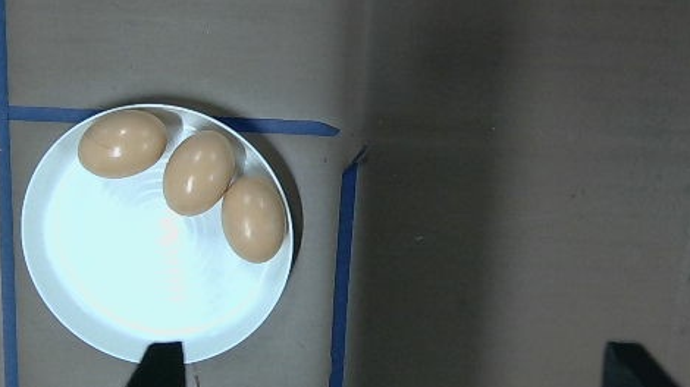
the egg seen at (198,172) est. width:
5.5 cm.
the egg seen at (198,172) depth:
42.1 cm.
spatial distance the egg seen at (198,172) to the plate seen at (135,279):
10.7 cm.
